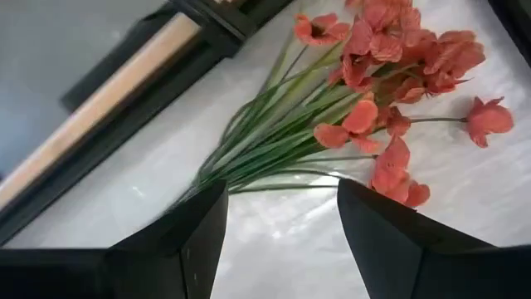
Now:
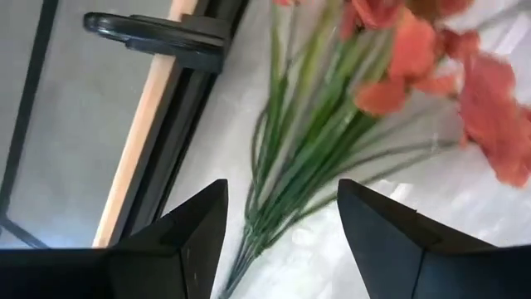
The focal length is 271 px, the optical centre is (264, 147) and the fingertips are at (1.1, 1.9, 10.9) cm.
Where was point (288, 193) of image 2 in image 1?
[240, 169]
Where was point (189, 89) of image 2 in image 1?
[200, 58]
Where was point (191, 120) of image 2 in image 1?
[188, 82]
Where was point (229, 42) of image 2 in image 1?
[247, 38]
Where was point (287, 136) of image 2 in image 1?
[257, 130]
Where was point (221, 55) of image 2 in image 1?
[238, 46]
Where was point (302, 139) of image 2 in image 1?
[266, 137]
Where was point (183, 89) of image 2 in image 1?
[196, 55]
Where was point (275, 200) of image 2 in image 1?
[228, 171]
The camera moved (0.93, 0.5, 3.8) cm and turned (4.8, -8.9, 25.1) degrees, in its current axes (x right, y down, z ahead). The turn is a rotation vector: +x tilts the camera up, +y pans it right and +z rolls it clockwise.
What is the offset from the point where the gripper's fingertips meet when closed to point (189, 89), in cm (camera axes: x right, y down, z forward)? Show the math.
Same point in image 1: (200, 58)
Lens distortion: small
With the camera's turn undone = (200, 58) rotated by (-4.8, 8.9, -25.1) degrees = (218, 109)
Disparity in x = 218 − 189 = 29 px
Pixels from centre = 218 − 264 = -46 px
Depth = (focal length × move right − pixels from centre × move ahead) / disparity = (271 × 0.93 − (-46) × 3.8) / 29 = (252.03 − (-174.8)) / 29 = 426.83 / 29 = 14.7 cm
Right of the camera = (x − centre x) × depth / focal length = (189 − 264) × 14.7 / 271 = -4.1 cm
Down from the camera = (y − centre y) × depth / focal length = (89 − 147) × 14.7 / 271 = -3.1 cm
From the fingertips = (right, down, depth) − fingertips = (-4.1, -3.1, 14.7) − (1.1, 1.9, 10.9) = (-5.2, -5.0, 3.8) cm
Between the fingers? no
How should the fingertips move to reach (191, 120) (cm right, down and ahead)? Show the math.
Same point in image 1: (188, 82)
Lens distortion: small
With the camera's turn undone = (188, 82) rotated by (-4.8, 8.9, -25.1) degrees = (217, 134)
Disparity in x = 217 − 191 = 26 px
Pixels from centre = 217 − 264 = -47 px
Depth = (focal length × move right − pixels from centre × move ahead) / disparity = (271 × 0.93 − (-47) × 3.8) / 26 = (252.03 − (-178.6)) / 26 = 430.63 / 26 = 16.6 cm
Right of the camera = (x − centre x) × depth / focal length = (191 − 264) × 16.6 / 271 = -4.5 cm
Down from the camera = (y − centre y) × depth / focal length = (120 − 147) × 16.6 / 271 = -1.7 cm
From the fingertips = (right, down, depth) − fingertips = (-4.5, -1.7, 16.6) − (1.1, 1.9, 10.9) = (-5.6, -3.6, 5.7) cm
Between the fingers? no
